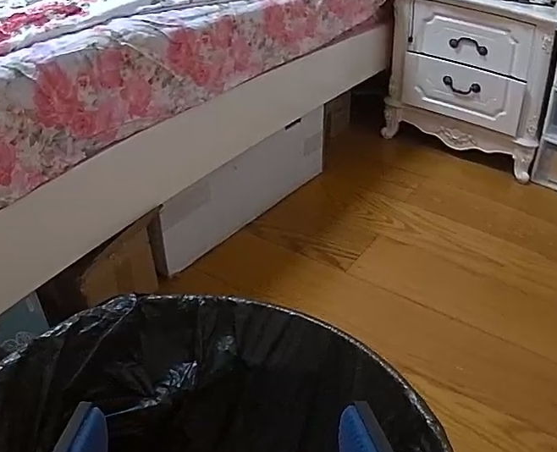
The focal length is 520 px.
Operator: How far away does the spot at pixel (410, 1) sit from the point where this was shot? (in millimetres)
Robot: roughly 1487 millimetres
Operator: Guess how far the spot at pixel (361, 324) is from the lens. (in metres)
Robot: roughly 1.060 metres
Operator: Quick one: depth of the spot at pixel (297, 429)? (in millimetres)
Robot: roughly 292 millimetres
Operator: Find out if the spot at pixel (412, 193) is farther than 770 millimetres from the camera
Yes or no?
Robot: yes
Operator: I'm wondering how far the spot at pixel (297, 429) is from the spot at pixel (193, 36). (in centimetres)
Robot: roughly 77.8 centimetres
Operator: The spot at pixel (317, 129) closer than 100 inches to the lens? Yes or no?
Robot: yes
